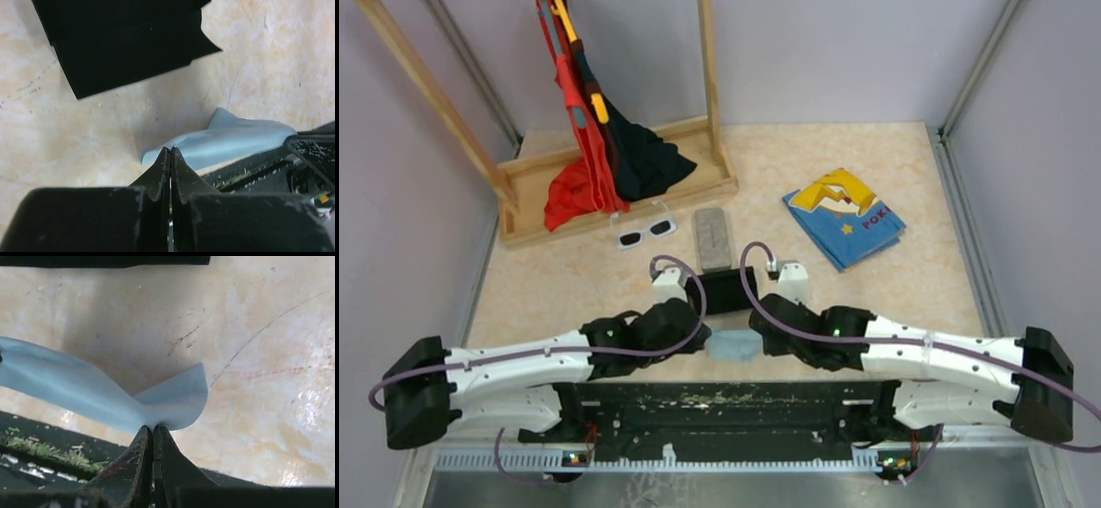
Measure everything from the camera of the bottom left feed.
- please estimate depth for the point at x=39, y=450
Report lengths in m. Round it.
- 0.30 m
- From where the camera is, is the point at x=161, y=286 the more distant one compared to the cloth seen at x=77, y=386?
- yes
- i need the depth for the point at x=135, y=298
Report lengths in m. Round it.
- 0.24 m
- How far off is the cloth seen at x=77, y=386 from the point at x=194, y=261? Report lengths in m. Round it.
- 0.11 m
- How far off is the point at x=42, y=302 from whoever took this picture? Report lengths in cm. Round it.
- 26 cm
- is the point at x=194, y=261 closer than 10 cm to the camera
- no
